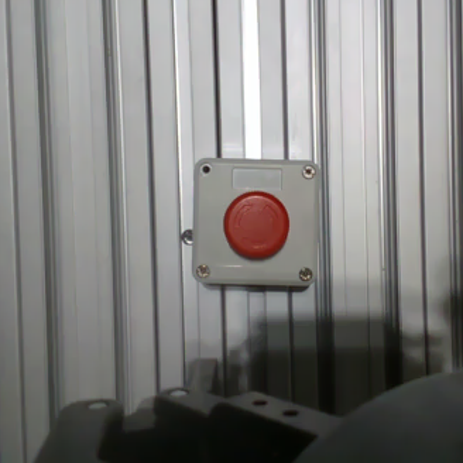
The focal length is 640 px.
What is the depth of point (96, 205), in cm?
42.5
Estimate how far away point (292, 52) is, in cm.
42.2
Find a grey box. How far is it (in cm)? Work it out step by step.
Position in the image: (226, 178)
Opposite edges: (255, 284), (257, 159)
Span in pixels = √((257 - 255)² + (284 - 159)²) = 125 px
True span ≈ 7.0 cm
Depth = focal length × true span / span in pixels = 640 × 7.0 / 125 = 35.8 cm
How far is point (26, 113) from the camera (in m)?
0.42
